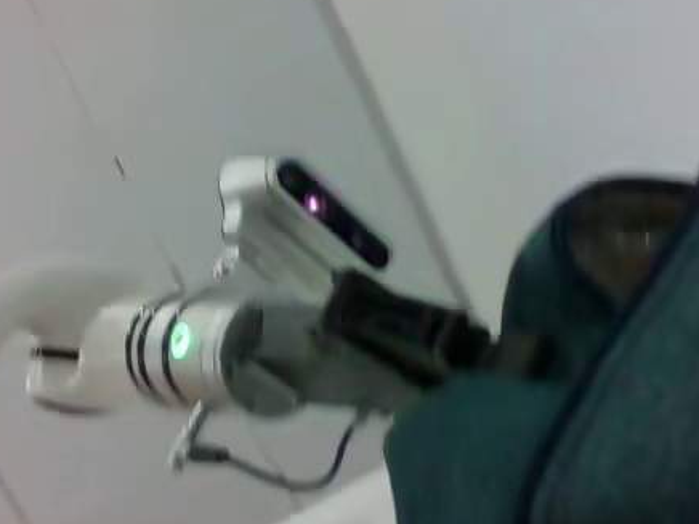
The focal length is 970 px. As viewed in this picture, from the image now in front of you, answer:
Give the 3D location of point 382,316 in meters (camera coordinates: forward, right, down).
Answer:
(0.294, 0.010, 0.017)

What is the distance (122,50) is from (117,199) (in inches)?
8.22

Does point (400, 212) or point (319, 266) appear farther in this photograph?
point (400, 212)

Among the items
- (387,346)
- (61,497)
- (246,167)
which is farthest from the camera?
(61,497)

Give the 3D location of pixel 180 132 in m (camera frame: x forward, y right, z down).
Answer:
(1.401, -0.242, -0.185)

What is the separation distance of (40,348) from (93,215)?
961 mm

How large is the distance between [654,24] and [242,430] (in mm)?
872

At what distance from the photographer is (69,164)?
4.533 ft

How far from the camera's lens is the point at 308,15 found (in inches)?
55.82

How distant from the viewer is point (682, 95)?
688mm

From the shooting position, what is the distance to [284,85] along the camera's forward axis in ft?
4.642

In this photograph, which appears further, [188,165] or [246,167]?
[188,165]

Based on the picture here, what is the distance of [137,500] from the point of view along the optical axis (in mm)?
1352

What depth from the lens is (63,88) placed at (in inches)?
54.39

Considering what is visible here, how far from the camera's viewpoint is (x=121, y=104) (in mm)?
1391

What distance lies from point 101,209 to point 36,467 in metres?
0.371

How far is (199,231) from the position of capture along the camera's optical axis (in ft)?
4.602

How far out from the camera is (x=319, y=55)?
1419 millimetres

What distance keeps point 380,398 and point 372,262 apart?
125mm

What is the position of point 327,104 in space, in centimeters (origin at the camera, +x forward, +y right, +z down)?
(142.1, -3.1, -22.7)

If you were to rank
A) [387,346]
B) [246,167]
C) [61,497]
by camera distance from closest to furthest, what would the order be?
[387,346] < [246,167] < [61,497]

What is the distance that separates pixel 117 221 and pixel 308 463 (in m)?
0.442
